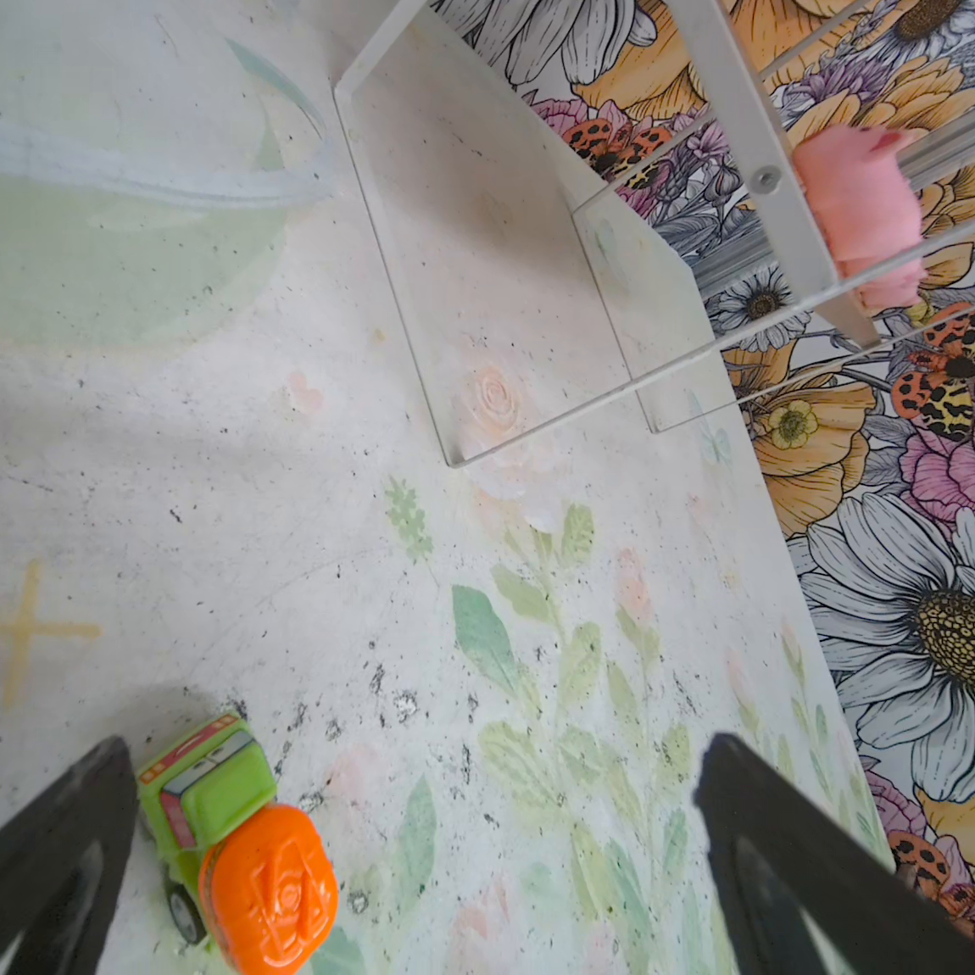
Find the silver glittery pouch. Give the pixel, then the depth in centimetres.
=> no silver glittery pouch visible
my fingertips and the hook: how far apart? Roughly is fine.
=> can't see any hook
